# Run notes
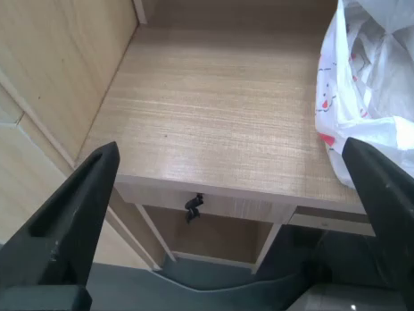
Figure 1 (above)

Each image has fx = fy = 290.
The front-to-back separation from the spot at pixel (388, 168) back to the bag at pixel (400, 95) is 293 mm.
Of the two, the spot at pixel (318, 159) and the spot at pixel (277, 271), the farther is the spot at pixel (277, 271).
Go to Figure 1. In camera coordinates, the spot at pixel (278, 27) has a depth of 510 mm.
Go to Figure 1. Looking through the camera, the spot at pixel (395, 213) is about 93 mm away.
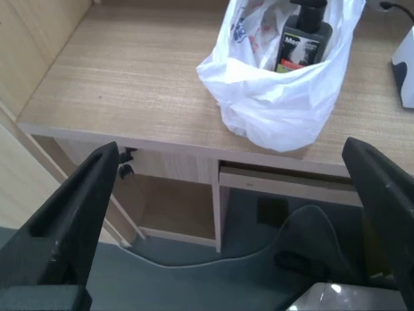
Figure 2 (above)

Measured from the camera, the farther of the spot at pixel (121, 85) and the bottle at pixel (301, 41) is the spot at pixel (121, 85).
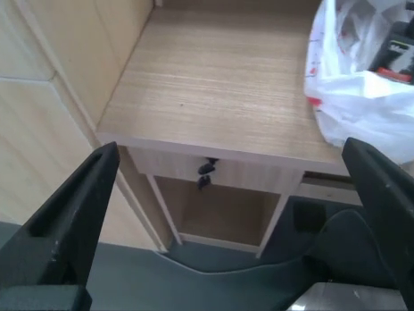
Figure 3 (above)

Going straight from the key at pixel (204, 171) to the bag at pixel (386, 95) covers 239 mm.
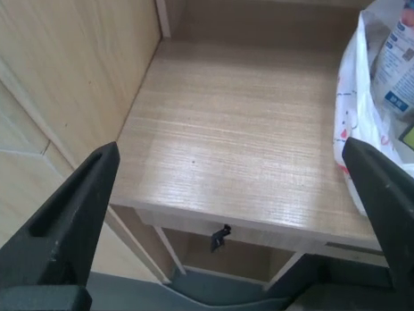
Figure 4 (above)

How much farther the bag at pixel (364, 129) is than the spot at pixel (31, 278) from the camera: 229 mm.
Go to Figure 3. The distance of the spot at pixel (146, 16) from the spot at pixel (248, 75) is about 230 mm.
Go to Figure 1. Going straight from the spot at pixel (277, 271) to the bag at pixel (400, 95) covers 683 mm.
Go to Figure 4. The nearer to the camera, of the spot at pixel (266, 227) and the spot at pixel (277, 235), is the spot at pixel (266, 227).
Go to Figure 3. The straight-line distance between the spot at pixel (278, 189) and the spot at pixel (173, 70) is 258 mm.
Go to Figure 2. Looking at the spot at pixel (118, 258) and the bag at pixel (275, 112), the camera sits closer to the bag at pixel (275, 112).
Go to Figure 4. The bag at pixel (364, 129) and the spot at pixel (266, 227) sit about 149 mm from each other.
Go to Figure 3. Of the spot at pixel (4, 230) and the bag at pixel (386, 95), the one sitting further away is the spot at pixel (4, 230).
